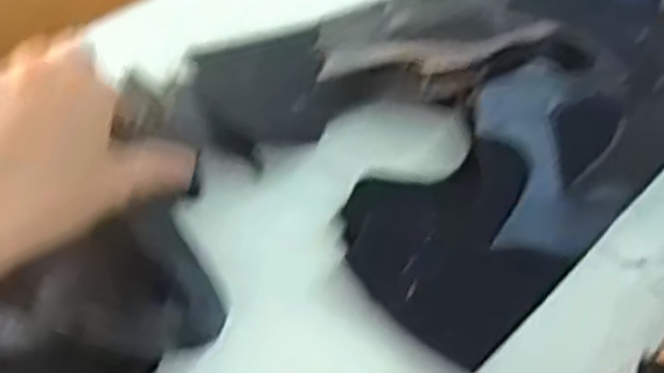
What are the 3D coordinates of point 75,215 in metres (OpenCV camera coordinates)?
(-0.102, 0.011, 0.367)

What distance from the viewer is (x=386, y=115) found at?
1.799 ft

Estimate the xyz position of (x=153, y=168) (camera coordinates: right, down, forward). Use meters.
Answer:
(-0.083, -0.008, 0.428)

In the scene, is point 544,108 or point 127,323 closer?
point 127,323

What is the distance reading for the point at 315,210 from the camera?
504 millimetres

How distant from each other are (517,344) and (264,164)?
171 mm

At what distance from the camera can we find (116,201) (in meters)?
0.383

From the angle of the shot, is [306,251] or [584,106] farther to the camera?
[584,106]

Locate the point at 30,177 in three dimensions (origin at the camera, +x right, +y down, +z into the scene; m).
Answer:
(-0.117, -0.003, 0.357)

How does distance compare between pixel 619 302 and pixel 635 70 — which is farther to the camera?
pixel 635 70

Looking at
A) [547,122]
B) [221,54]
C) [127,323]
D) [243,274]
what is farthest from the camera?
[221,54]

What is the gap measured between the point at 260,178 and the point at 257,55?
0.114 m

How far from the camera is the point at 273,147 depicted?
527 millimetres

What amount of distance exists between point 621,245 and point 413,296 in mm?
125

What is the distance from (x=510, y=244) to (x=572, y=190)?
0.051 meters

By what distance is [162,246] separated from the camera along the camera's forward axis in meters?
0.432

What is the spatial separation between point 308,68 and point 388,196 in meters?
0.121

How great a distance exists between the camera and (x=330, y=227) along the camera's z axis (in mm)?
497

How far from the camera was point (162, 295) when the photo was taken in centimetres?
41.4

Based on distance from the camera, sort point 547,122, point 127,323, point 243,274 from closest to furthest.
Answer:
point 127,323 < point 243,274 < point 547,122

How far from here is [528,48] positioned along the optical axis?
1.828 feet

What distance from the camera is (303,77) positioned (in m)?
0.564

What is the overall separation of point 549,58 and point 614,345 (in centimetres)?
19.4
